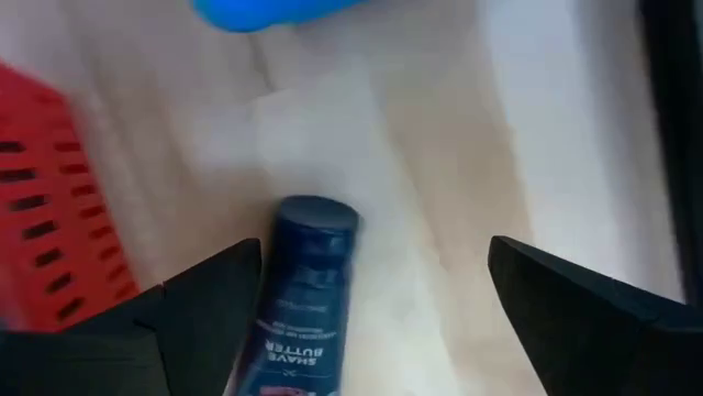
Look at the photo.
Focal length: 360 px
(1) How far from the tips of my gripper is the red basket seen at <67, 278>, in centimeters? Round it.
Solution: The straight-line distance between the gripper tips and the red basket seen at <67, 278> is 9 cm.
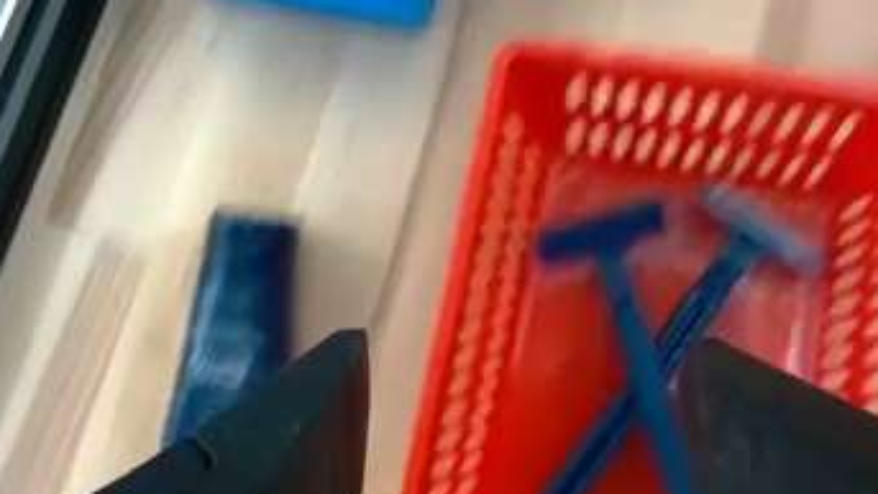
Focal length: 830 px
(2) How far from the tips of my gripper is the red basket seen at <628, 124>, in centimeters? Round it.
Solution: The straight-line distance between the gripper tips and the red basket seen at <628, 124> is 14 cm.
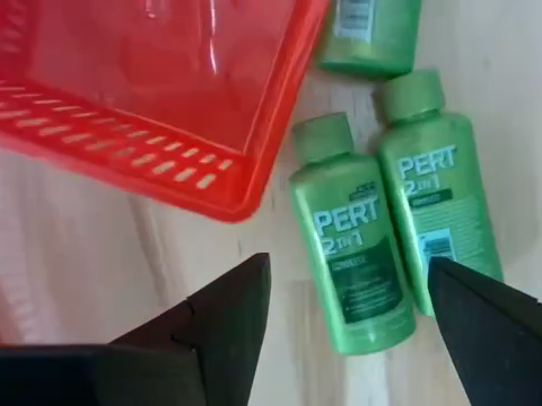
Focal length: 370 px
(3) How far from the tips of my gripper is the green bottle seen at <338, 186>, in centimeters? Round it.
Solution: The straight-line distance between the gripper tips and the green bottle seen at <338, 186> is 4 cm.
